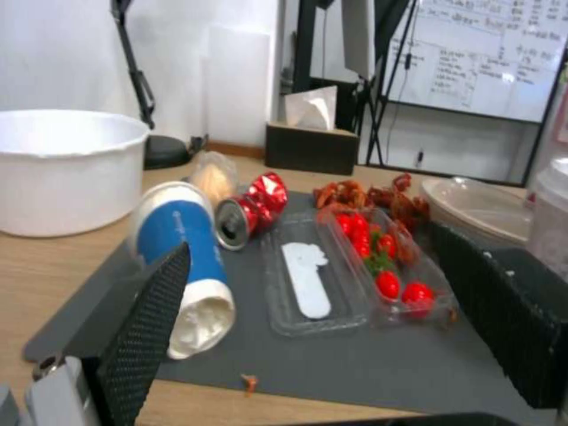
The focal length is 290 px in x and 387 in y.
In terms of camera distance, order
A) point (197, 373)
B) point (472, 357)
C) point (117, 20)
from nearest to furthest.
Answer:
1. point (197, 373)
2. point (472, 357)
3. point (117, 20)

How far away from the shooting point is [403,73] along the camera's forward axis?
94.01 inches

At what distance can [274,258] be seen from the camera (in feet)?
1.228

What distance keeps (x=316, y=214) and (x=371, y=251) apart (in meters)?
0.107

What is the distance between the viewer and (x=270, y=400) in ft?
0.720

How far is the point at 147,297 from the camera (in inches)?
3.32

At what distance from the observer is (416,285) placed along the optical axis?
313 mm

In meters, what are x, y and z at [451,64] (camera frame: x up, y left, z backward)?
(0.940, -1.412, -2.362)

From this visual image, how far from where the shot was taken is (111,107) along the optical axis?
79.8 centimetres

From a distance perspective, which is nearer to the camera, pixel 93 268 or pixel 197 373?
pixel 197 373

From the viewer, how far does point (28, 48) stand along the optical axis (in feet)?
2.476

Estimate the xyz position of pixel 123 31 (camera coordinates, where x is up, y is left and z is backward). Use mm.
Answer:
(322, 366, -664)

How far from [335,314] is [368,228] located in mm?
163

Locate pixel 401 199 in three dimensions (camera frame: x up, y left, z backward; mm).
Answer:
(23, -223, -533)

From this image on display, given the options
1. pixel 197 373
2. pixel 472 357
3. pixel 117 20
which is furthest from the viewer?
pixel 117 20

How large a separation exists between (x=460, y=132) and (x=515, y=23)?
2.417ft

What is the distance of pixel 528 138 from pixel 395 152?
4.162 ft

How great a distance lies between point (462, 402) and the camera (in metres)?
0.236

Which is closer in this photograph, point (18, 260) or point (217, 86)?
point (18, 260)

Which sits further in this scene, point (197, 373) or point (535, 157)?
point (535, 157)

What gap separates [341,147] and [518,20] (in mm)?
2544

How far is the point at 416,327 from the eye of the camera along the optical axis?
303 mm
